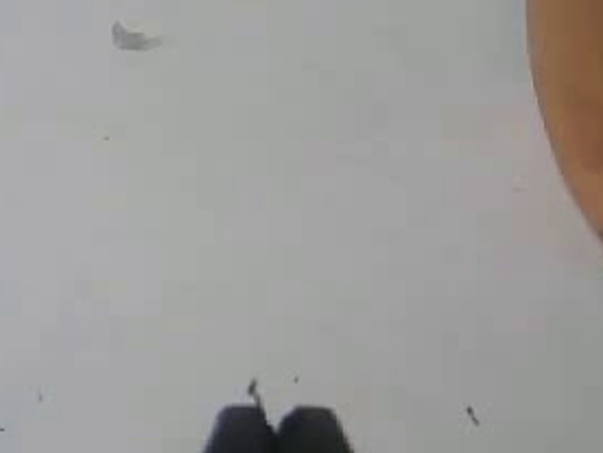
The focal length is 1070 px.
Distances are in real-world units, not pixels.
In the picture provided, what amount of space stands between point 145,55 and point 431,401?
262mm

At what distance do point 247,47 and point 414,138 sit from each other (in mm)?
116

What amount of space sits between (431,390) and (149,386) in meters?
0.088

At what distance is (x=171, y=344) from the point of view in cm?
35.5

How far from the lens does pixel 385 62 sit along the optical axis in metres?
0.515

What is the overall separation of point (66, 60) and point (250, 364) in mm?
236

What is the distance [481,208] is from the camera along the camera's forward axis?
0.416 meters

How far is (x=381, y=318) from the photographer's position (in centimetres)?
36.5

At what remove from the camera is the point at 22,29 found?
0.551 m

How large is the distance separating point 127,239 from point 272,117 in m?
0.104

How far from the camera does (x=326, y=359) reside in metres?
0.348

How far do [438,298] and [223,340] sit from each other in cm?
7.6

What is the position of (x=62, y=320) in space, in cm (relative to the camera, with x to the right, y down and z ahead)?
(-8.2, 3.2, 36.5)

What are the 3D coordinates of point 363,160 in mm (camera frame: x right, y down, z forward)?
(26, -27, 445)

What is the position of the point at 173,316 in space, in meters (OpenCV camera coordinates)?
(-0.044, 0.031, 0.367)

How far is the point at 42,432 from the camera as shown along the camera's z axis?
0.324 meters

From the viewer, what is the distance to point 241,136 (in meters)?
0.462

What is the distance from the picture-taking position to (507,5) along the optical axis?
1.853 feet
